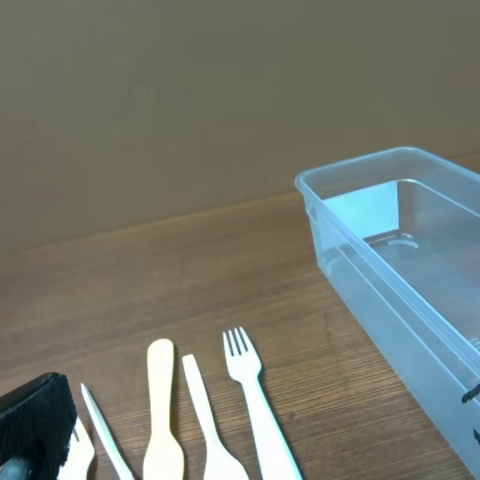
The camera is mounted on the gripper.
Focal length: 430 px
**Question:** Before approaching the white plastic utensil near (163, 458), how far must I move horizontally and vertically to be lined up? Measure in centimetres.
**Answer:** 7.7 left, 18.2 down

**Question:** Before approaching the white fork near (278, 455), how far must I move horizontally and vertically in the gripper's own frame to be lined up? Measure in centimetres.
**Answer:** 0.1 left, 17.1 down

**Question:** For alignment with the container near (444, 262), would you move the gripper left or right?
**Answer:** right

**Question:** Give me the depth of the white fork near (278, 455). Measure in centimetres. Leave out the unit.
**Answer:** 27.4

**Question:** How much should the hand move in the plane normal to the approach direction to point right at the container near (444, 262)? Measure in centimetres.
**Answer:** 16.2 right, 13.4 down

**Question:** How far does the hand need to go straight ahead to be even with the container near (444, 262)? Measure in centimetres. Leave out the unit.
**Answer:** 30.4

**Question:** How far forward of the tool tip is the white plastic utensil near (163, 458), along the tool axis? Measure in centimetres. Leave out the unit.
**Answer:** 12.1

